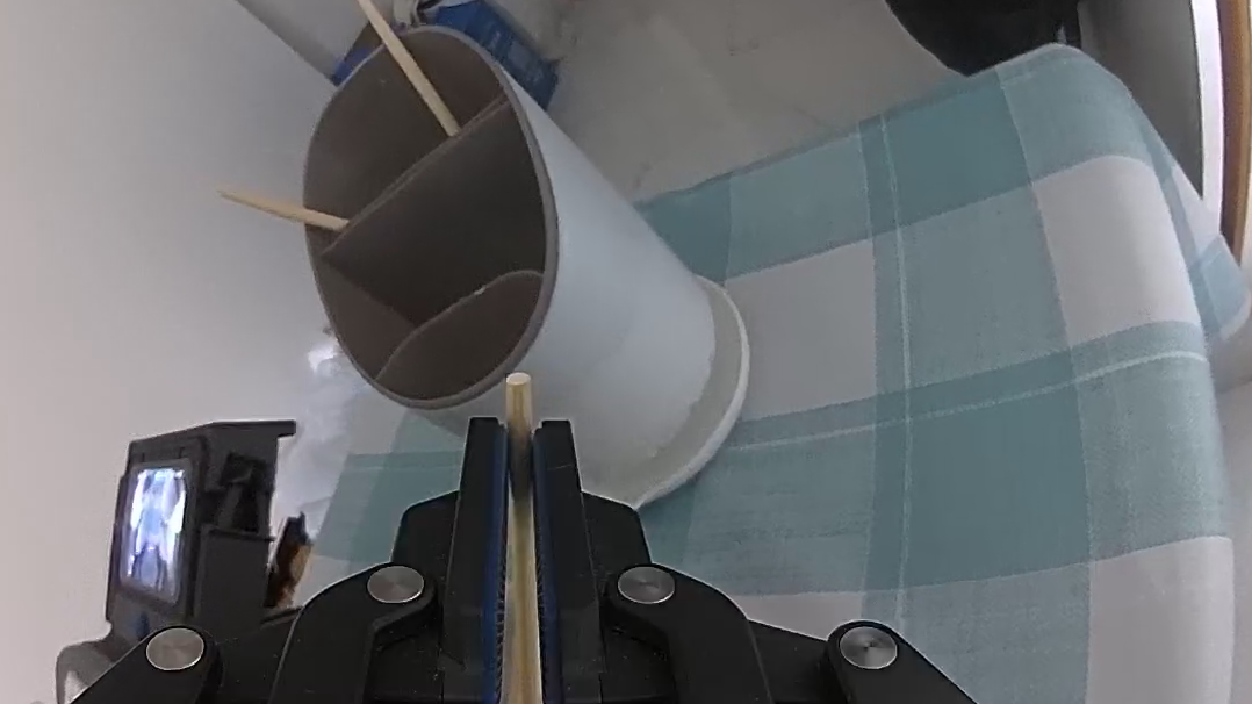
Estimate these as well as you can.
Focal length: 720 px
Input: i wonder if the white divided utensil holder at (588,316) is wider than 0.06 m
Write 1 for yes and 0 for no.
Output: 1
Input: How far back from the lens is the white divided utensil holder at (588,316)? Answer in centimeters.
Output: 21.9 cm
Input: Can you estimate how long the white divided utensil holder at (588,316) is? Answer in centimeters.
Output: 20.1 cm
